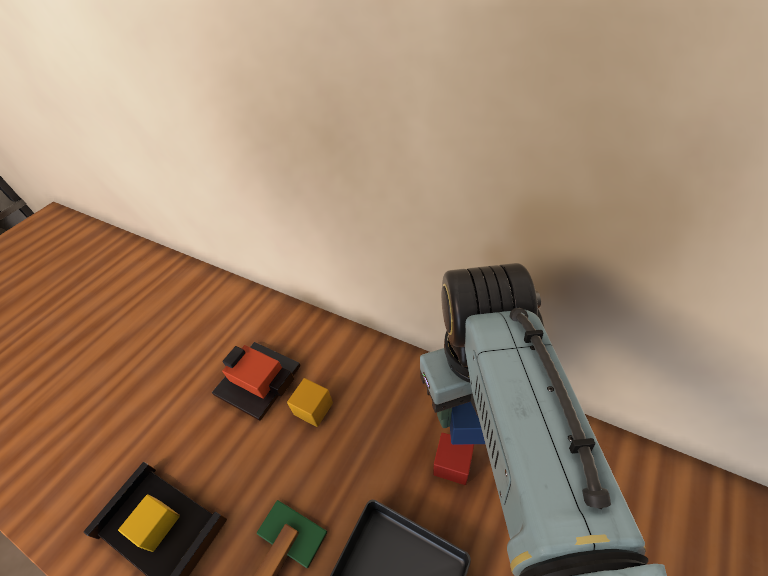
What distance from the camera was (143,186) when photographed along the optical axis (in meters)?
0.86

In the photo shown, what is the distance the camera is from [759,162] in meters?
0.32

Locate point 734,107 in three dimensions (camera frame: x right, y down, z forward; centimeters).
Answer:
(25.9, -13.3, 30.6)

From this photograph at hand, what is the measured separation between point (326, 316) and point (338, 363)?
11.6 cm

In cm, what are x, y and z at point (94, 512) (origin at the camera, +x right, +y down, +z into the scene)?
(-44.2, 34.3, 63.4)

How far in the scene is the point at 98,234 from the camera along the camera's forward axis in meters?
1.08

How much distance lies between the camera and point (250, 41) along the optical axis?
0.47 m

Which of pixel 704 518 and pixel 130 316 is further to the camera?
pixel 130 316

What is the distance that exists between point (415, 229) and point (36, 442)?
2.447 feet

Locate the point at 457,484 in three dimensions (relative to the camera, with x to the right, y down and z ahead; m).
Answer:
(0.110, 0.293, 0.619)

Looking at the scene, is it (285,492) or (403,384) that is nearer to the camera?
(285,492)

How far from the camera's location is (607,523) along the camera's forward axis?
0.671 ft

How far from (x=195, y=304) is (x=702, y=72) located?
0.89 meters

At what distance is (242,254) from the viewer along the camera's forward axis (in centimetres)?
86.1

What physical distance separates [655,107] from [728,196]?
102 millimetres

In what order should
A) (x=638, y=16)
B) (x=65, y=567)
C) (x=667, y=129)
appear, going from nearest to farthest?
(x=638, y=16) → (x=667, y=129) → (x=65, y=567)

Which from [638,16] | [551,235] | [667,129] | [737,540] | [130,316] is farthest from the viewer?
[130,316]

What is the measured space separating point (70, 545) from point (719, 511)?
922 millimetres

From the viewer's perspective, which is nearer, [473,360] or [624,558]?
[624,558]

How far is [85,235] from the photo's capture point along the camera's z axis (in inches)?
42.72

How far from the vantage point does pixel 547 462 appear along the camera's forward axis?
0.755 ft

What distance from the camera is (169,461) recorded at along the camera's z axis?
0.68 m

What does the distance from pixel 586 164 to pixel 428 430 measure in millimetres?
466
